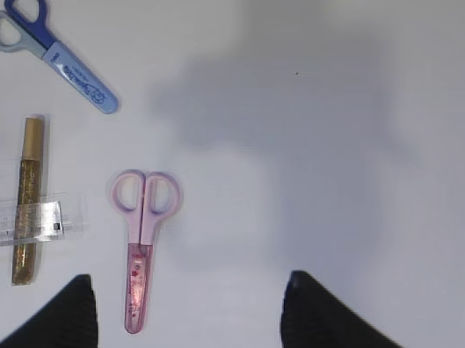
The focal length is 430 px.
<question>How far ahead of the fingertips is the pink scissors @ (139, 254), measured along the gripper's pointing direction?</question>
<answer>About 180 millimetres.</answer>
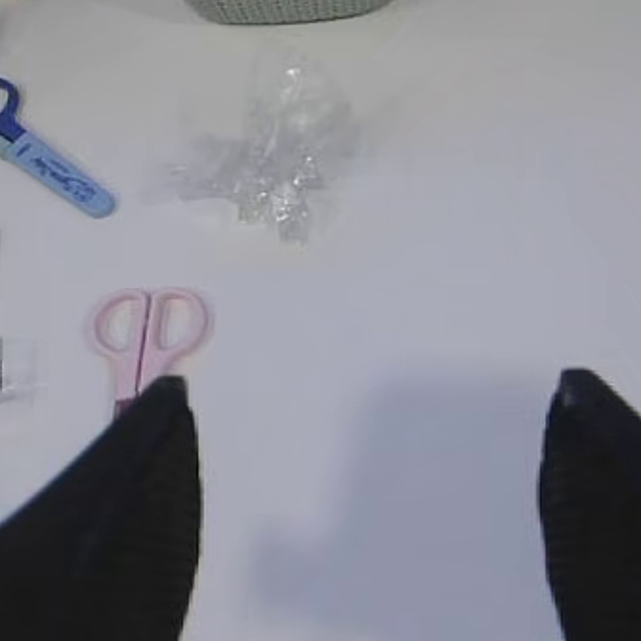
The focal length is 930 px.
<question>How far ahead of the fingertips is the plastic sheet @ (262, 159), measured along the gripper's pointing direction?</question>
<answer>About 348 millimetres.</answer>
